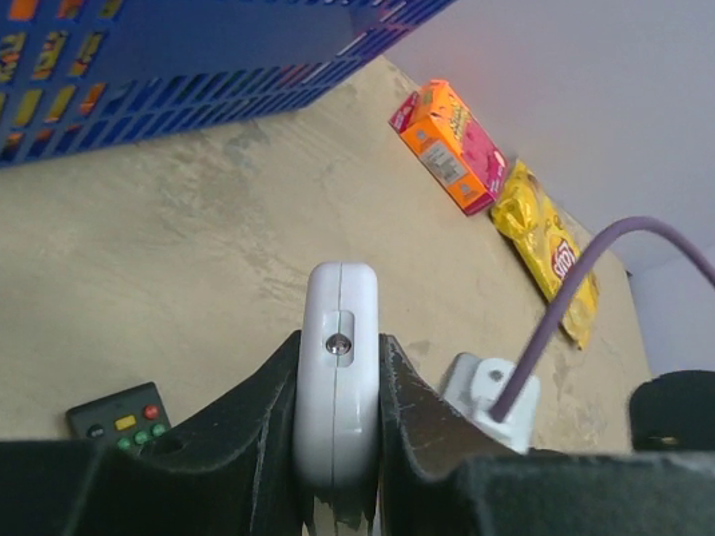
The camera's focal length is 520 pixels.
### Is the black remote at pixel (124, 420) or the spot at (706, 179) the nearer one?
black remote at pixel (124, 420)

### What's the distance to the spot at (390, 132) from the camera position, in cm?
59.0

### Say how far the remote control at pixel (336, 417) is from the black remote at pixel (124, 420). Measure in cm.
21.9

